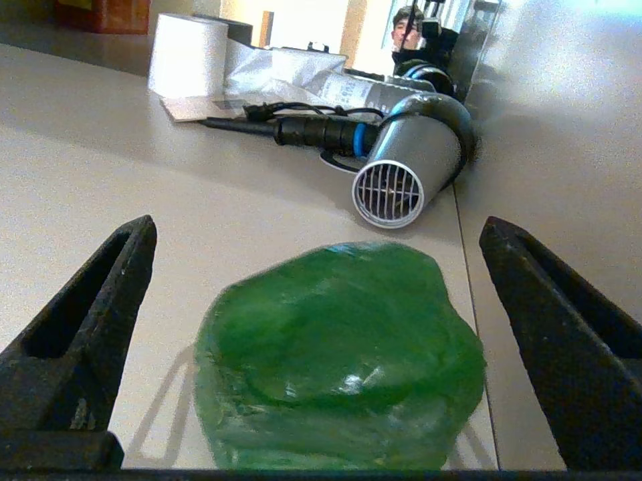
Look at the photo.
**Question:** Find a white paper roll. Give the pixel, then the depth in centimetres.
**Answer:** (x=187, y=53), 51 centimeters

